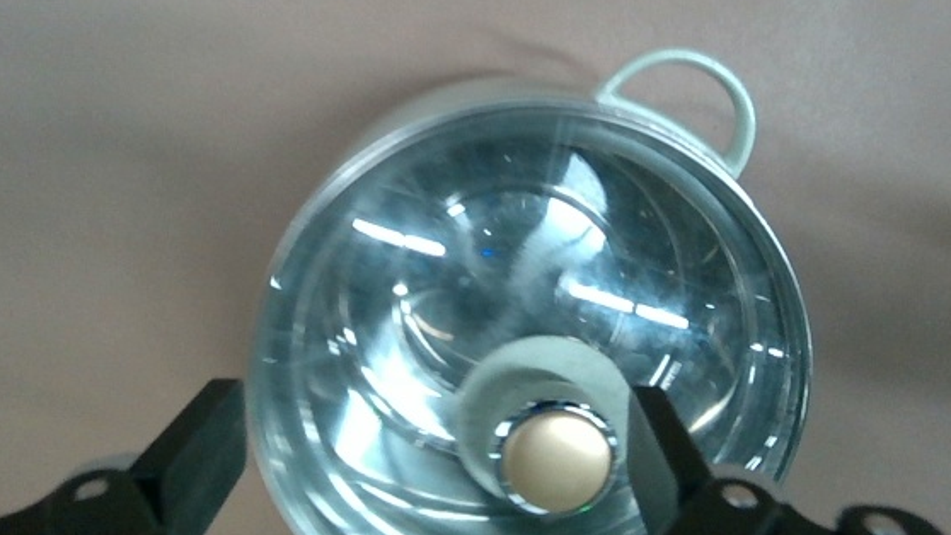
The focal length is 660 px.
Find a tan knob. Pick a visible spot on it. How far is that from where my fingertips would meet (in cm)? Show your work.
Where the fingertips would meet: pixel (437, 420), depth ≈ 16.4 cm
Tan knob: pixel (554, 457), depth ≈ 22.8 cm
Forward = object depth - fingertip depth = 22.8 - 16.4 = 6.4 cm
Right of the fingertips ≈ 3.7 cm
Down from the fingertips ≈ 3.7 cm
Distance = √(forward² + right² + down²) = √(6.4² + 3.7² + 3.7²) = 8.3 cm
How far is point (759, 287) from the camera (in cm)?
28.6
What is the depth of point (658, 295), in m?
0.39
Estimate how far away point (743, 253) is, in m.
0.28
